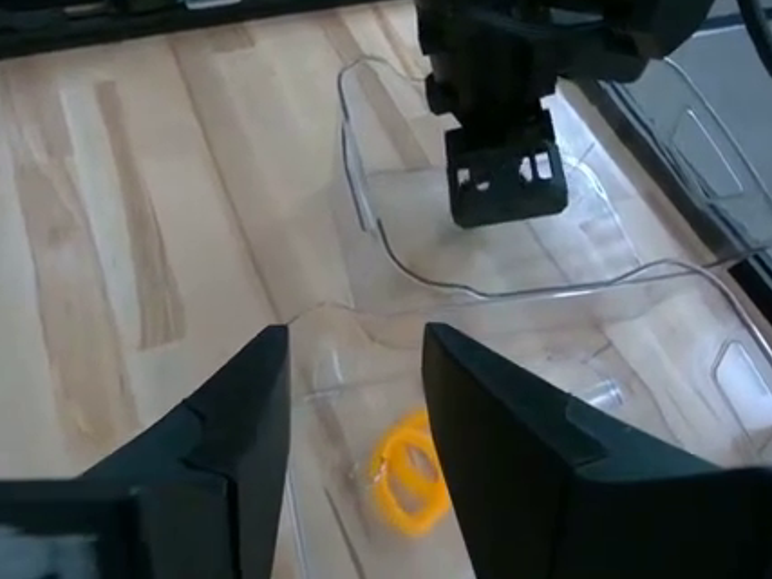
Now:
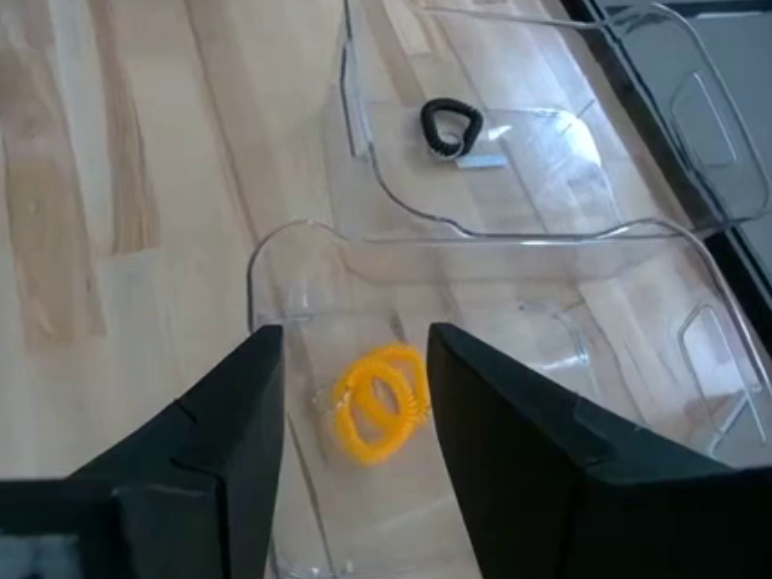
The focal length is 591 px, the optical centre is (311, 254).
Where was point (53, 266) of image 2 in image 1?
[86, 366]
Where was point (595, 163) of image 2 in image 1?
[605, 206]
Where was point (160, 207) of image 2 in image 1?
[183, 297]
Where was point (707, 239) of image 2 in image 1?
[731, 269]
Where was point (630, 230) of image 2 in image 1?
[647, 272]
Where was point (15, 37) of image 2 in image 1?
[36, 150]
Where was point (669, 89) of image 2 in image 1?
[668, 123]
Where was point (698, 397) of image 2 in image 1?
[741, 431]
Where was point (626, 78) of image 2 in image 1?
[623, 117]
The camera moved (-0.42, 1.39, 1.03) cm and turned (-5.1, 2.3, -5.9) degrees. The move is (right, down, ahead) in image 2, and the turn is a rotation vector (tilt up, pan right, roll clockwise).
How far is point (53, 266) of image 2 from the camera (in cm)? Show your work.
In image 1: (86, 366)
Lens distortion: small
Without the rotation = (86, 366) rotated by (5.1, -2.3, 5.9) degrees = (53, 289)
Shift in y = 289 − 266 = 23 px
Pixels from centre = 289 − 254 = 35 px
Depth = (focal length × move down − pixels from centre × move ahead) ÷ shift = (591 × 1.39 − 35 × 1.03) ÷ 23 = (821.49 − 36.05) ÷ 23 = 785.44 ÷ 23 = 34.1 cm
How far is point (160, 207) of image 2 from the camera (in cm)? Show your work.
In image 1: (183, 297)
Lens distortion: small
Without the rotation = (183, 297) rotated by (5.1, -2.3, 5.9) degrees = (157, 230)
Shift in y = 230 − 207 = 23 px
Pixels from centre = 230 − 254 = -24 px
Depth = (focal length × move down − pixels from centre × move ahead) ÷ shift = (591 × 1.39 − (-24) × 1.03) ÷ 23 = (821.49 − (-24.72)) ÷ 23 = 846.21 ÷ 23 = 36.8 cm
